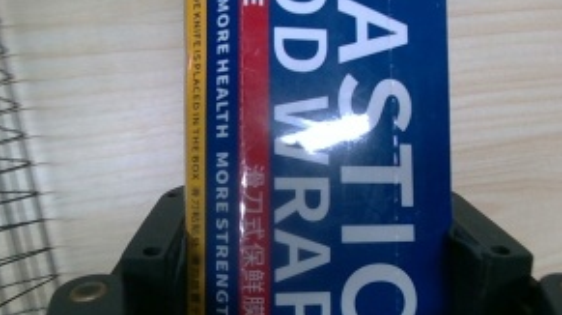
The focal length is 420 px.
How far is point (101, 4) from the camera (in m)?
0.193
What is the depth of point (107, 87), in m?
0.193
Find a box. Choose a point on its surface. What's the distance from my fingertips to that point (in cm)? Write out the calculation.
Where the fingertips would meet: pixel (300, 215), depth ≈ 11.4 cm
Box: pixel (319, 211), depth ≈ 7.6 cm
Forward = object depth - fingertip depth = 7.6 - 11.4 = -3.8 cm
Right of the fingertips ≈ 0.0 cm
Down from the fingertips ≈ -0.3 cm
Total distance = √(forward² + right² + down²) = √((-3.8)² + 0.0² + (-0.3)²) = 3.8 cm
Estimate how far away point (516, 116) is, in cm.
21.0
